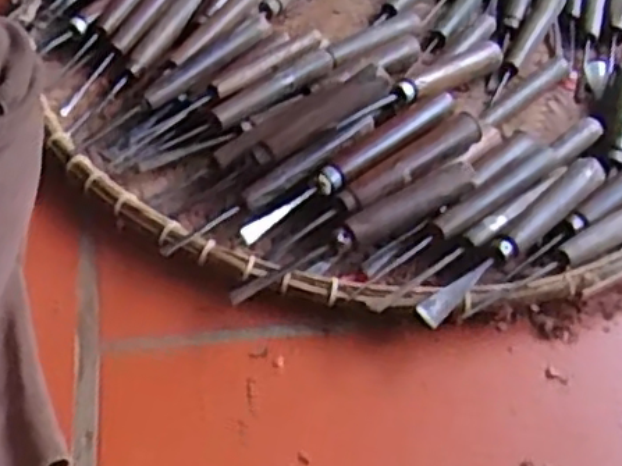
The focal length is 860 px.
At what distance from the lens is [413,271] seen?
1.714 ft

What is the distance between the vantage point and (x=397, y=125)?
0.57 meters

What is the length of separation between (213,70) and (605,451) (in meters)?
0.34

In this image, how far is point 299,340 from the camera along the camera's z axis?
1.652 feet

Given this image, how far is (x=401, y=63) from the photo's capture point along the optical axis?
648 mm

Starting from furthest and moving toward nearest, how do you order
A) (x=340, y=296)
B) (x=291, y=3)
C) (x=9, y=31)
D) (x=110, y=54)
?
1. (x=291, y=3)
2. (x=110, y=54)
3. (x=340, y=296)
4. (x=9, y=31)

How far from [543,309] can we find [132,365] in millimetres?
242

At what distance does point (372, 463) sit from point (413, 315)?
0.316 feet

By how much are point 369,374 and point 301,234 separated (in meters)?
0.09

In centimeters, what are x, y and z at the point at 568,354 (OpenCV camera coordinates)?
(15.1, 7.0, 51.3)

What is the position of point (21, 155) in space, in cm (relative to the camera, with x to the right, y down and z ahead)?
(-14.2, -3.8, 42.3)

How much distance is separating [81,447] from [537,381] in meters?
0.25

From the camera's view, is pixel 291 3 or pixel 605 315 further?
pixel 291 3

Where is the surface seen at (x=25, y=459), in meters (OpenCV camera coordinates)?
(-0.135, 0.107, 0.418)

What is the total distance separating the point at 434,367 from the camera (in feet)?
1.64

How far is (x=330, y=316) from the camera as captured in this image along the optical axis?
0.51m

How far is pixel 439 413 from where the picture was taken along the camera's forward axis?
1.560 feet

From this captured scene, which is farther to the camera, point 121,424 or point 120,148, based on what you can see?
point 120,148

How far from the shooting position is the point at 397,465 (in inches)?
17.78

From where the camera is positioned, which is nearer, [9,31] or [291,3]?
[9,31]

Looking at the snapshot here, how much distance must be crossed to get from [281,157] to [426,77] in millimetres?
135

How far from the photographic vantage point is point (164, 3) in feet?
2.14

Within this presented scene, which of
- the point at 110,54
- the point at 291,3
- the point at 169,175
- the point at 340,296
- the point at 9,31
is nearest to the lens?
the point at 9,31
